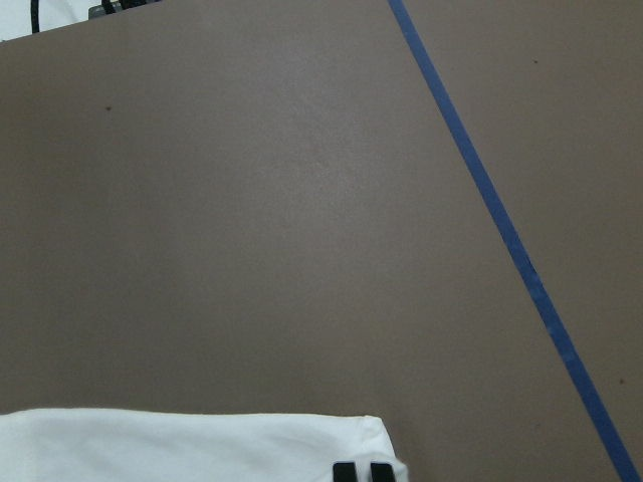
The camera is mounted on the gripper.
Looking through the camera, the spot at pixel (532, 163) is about 30 cm away.
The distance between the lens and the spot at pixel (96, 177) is 29 cm.
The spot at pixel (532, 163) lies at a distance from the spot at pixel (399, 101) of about 10 cm.
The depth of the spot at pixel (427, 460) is 24 cm.
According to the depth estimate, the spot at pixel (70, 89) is 32 cm from the camera.
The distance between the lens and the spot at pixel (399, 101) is 32 cm.
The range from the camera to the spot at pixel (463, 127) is 31 cm.
